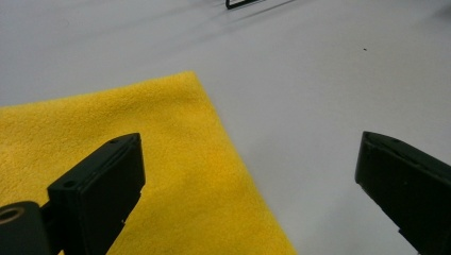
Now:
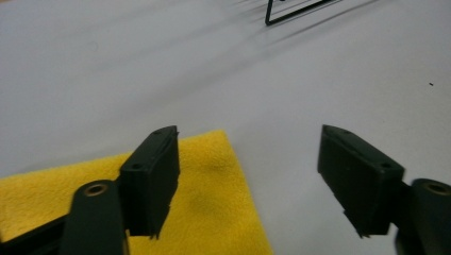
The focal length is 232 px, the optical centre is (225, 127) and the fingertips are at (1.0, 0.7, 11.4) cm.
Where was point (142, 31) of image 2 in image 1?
[111, 12]
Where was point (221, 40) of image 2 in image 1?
[187, 20]
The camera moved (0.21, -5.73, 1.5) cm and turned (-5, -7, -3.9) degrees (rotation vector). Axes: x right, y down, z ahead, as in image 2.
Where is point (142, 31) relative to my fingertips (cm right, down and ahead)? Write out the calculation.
Match in image 1: (111, 12)
Lens distortion: small
With the camera's turn undone = (111, 12) rotated by (5, 7, 3.9) degrees = (148, -15)
Parallax in y = -15 - 31 = -46 px
Pixels from centre = -15 - 127 = -142 px
Depth = (focal length × move down - pixels from centre × move ahead) / parallax = (232 × (-5.73) - (-142) × 1.5) / (-46) = (-1329.36 - (-213)) / (-46) = -1116.36 / (-46) = 24.3 cm
Right of the camera ≈ -8.9 cm
Down from the camera ≈ -10.2 cm
From the fingertips = (right, down, depth) - fingertips = (-8.9, -10.2, 24.3) - (1.0, 0.7, 11.4) = (-9.9, -10.9, 12.9) cm
Between the fingers? no
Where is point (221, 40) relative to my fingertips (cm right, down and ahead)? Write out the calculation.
Match in image 1: (187, 20)
Lens distortion: small
With the camera's turn undone = (187, 20) rotated by (5, 7, 3.9) degrees = (223, -6)
Parallax in y = -6 - 40 = -46 px
Pixels from centre = -6 - 127 = -133 px
Depth = (focal length × move down - pixels from centre × move ahead) / parallax = (232 × (-5.73) - (-133) × 1.5) / (-46) = (-1329.36 - (-199.5)) / (-46) = -1129.86 / (-46) = 24.6 cm
Right of the camera = (x - centre x) × depth / focal length = (221 - 225) × 24.6 / 232 = -0.4 cm
Down from the camera = (y - centre y) × depth / focal length = (40 - 127) × 24.6 / 232 = -9.2 cm
From the fingertips = (right, down, depth) - fingertips = (-0.4, -9.2, 24.6) - (1.0, 0.7, 11.4) = (-1.4, -9.9, 13.2) cm
Between the fingers? no
